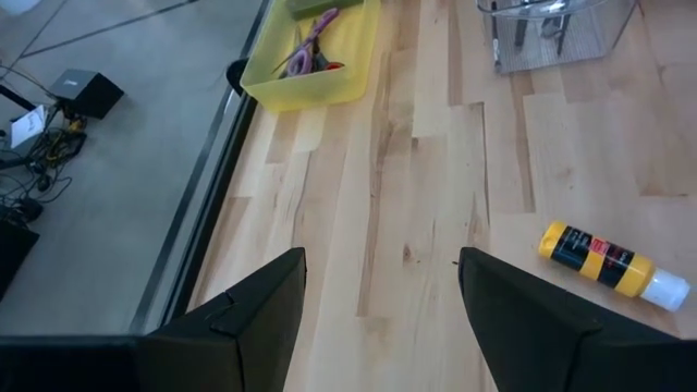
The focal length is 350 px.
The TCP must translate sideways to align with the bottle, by 19.2 centimetres right.
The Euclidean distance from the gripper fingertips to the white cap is 27.4 centimetres.
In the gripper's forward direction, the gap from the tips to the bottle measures 14.8 centimetres.
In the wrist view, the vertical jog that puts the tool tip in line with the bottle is 8.7 centimetres down.
